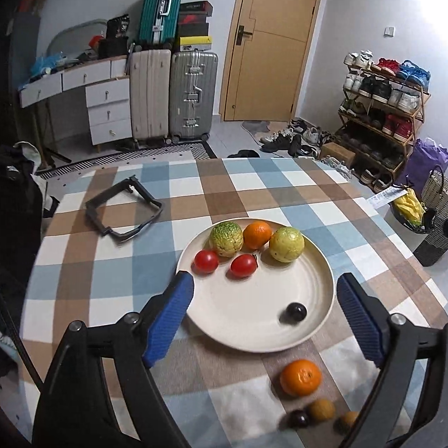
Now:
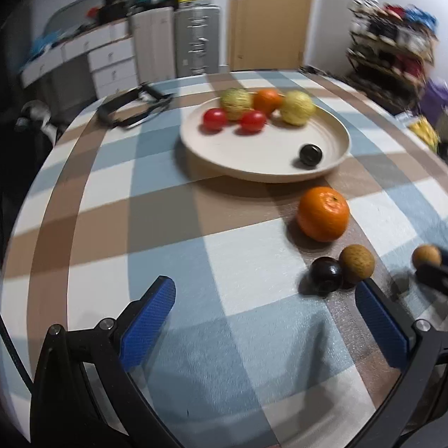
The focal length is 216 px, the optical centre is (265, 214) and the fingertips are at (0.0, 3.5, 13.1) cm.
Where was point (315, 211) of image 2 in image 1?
[294, 385]
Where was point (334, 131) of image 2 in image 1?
[320, 271]
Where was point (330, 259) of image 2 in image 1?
[302, 412]
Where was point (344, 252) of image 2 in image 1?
[312, 407]
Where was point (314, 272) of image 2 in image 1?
[290, 419]
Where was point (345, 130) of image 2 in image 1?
[331, 275]
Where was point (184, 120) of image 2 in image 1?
[178, 253]
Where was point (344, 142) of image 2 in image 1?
[328, 289]
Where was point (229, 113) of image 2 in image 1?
[220, 255]
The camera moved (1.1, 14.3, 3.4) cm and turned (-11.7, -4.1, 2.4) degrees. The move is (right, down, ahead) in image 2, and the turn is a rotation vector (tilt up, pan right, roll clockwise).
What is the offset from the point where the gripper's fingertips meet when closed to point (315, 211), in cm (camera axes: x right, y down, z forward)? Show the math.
In image 1: (294, 385)
Lens distortion: too large to triangulate
Estimated depth ≈ 17.0 cm
Right of the camera ≈ 4.1 cm
Down from the camera ≈ -0.2 cm
Offset = (right, down, depth) - fingertips = (4.1, -0.2, 17.0) - (0.0, 3.5, 13.1) = (4.1, -3.7, 3.9) cm
If I closed now, would that point be between the fingertips? no
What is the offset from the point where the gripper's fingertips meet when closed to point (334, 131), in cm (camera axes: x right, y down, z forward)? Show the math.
In image 1: (320, 271)
Lens distortion: too large to triangulate
Estimated depth ≈ 29.3 cm
Right of the camera ≈ 10.4 cm
Down from the camera ≈ -12.3 cm
Offset = (right, down, depth) - fingertips = (10.4, -12.3, 29.3) - (0.0, 3.5, 13.1) = (10.4, -15.8, 16.2) cm
If I closed now, would that point be between the fingertips? no
